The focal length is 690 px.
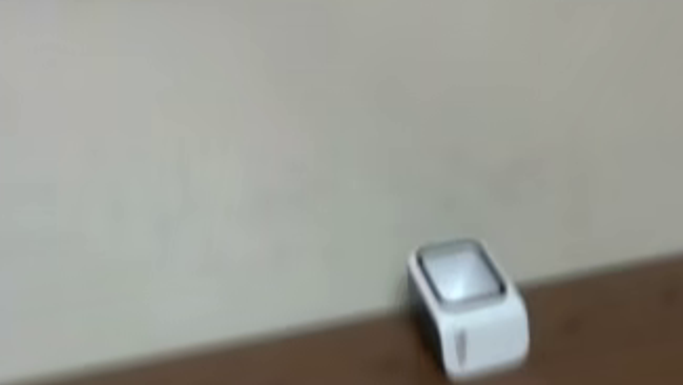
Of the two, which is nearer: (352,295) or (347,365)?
(347,365)

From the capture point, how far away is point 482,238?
736 millimetres

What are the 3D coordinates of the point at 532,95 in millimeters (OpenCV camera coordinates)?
(199, -100, 698)

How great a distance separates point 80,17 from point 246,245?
244 mm

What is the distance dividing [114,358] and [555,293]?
469mm

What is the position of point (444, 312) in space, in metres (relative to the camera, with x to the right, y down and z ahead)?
(0.092, 0.107, 0.596)

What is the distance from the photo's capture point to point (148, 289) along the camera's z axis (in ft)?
2.244

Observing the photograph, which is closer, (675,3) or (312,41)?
(312,41)

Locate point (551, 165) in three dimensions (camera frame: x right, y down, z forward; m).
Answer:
(0.229, -0.030, 0.726)

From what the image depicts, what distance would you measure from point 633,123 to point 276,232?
407mm

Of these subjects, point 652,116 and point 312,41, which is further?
point 652,116

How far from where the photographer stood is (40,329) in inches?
26.59

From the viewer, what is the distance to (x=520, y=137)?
70.9cm

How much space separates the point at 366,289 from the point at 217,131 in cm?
22.5

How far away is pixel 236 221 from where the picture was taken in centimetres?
67.8

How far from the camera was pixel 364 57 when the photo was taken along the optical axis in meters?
0.654

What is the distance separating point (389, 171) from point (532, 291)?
22.0 cm

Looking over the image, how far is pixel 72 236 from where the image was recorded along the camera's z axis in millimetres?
655

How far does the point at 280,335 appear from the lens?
2.339ft

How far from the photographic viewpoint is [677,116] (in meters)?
0.743

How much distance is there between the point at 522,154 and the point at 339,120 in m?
0.201
